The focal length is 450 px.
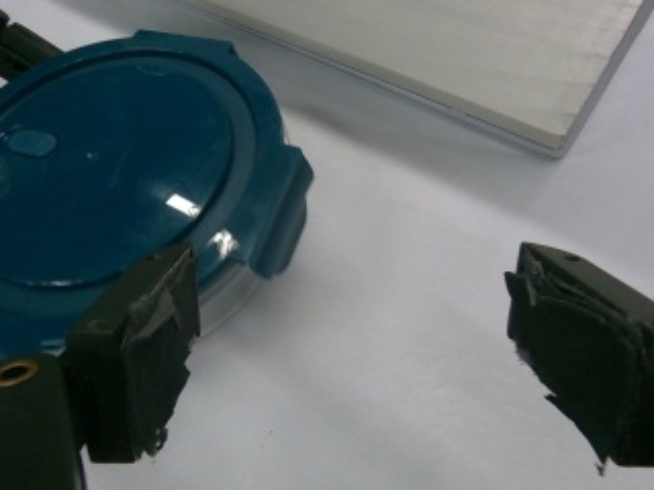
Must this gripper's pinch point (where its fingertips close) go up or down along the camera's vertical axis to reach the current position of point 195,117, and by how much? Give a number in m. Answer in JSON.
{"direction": "up", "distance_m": 0.056}

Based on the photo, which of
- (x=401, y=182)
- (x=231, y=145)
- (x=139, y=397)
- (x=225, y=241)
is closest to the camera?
(x=139, y=397)

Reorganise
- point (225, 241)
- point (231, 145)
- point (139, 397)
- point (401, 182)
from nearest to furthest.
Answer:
point (139, 397) < point (225, 241) < point (231, 145) < point (401, 182)

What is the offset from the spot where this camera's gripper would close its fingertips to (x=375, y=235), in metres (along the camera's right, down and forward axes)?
(0.018, -0.011, 0.111)

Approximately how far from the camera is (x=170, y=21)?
0.326 metres

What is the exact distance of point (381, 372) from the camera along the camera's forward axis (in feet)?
0.627

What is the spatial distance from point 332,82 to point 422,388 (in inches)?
7.50

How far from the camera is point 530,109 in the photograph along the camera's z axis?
0.774 feet

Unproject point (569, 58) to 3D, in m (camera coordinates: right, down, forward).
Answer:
(0.135, -0.105, 0.250)

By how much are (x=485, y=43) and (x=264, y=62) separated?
0.138 metres

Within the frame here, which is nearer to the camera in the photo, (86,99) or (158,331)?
(158,331)

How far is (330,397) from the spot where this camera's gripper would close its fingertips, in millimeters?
95

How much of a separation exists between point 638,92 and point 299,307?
0.228 meters

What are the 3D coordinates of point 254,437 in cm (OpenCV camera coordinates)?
(-3.0, 8.0, 18.2)

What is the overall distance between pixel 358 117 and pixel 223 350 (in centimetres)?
15.3

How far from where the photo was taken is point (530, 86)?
24.3cm

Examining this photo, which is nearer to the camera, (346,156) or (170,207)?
(170,207)

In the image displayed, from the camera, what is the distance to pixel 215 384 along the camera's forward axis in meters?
0.194

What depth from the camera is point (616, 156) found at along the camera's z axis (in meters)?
0.236

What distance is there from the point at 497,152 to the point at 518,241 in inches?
2.20

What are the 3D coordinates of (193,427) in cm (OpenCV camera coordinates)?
(-5.7, 7.7, 18.5)

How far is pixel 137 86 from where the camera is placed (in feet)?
0.604

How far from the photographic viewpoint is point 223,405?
18.9 cm

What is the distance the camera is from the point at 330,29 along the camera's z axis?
281mm

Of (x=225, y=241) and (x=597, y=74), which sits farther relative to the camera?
(x=597, y=74)

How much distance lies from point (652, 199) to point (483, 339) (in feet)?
0.382

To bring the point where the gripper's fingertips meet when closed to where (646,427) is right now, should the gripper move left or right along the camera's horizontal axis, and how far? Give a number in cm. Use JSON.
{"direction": "right", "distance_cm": 4.2}
